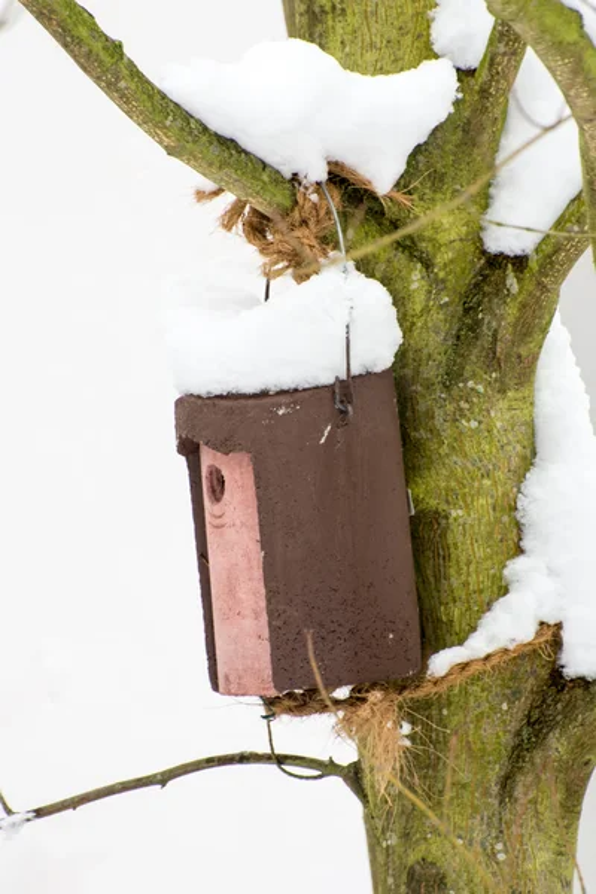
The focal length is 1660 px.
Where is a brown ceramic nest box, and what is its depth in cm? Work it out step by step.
Position in the image: (301, 537)
Edge pixels: (283, 394), (331, 689)
Size in the image = sqrt((331 - 283)^2 + (689 - 394)^2) = 299 px
Real size ≈ 26.7 cm
Distance = focal length * real size / size in the image = 1660 * 26.7 / 299 = 148.2 cm
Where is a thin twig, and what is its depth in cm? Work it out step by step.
Position in the image: (452, 201)
Edge pixels: (330, 264), (571, 118)
Size in the image = sqrt((571 - 330)^2 + (264 - 118)^2) = 282 px
Real size ≈ 20.6 cm
Distance = focal length * real size / size in the image = 1660 * 20.6 / 282 = 121.3 cm
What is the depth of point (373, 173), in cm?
148.7
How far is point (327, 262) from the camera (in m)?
1.490
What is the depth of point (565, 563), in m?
1.533
